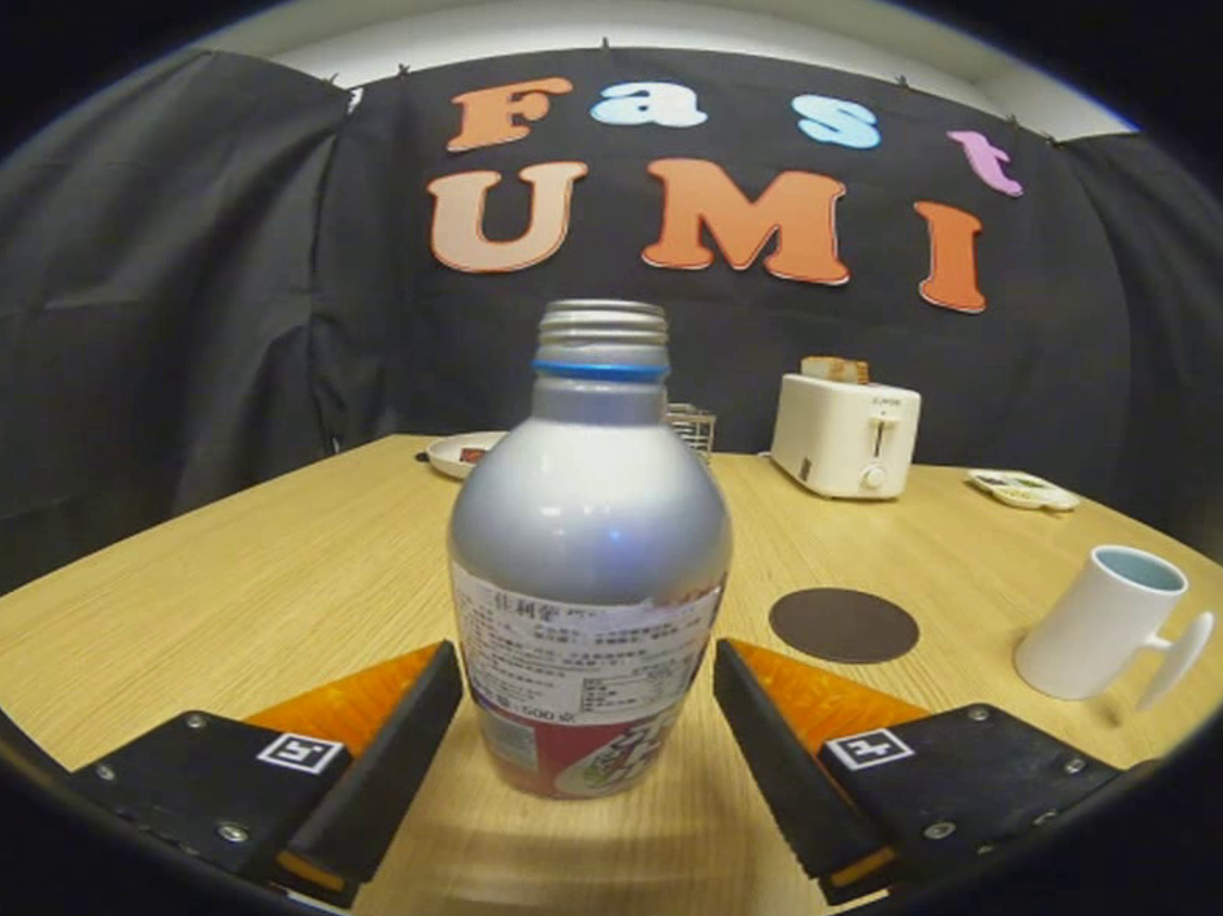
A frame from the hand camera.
Which side of the image should the dark round coaster @ (839, 623) move toward to become horizontally centred? Left.
Would getting the toaster to the bottle involve moving it closer to the camera or farther from the camera? Closer.
Does the width of the bottle fall short of 15 cm? Answer yes or no. Yes.
To get the dark round coaster @ (839, 623) to the toaster, which way does it have to go in the frame: down or up? Up.
